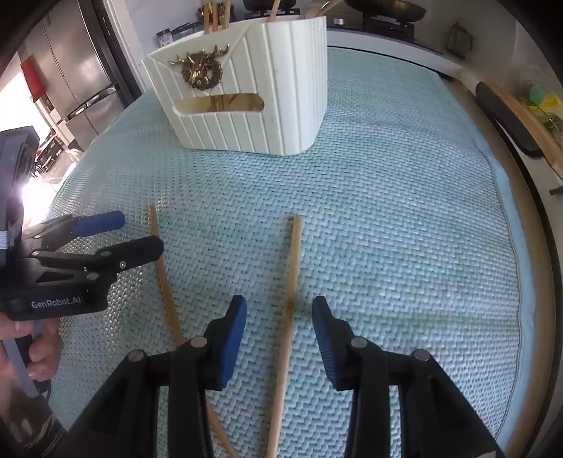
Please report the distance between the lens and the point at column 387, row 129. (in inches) 8.1in
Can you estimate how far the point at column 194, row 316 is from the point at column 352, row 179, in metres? 0.171m
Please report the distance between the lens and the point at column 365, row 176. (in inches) 7.1in
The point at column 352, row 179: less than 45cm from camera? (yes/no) yes
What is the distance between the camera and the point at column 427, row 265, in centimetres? 13.8cm
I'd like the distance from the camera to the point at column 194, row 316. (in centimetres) 14.2cm
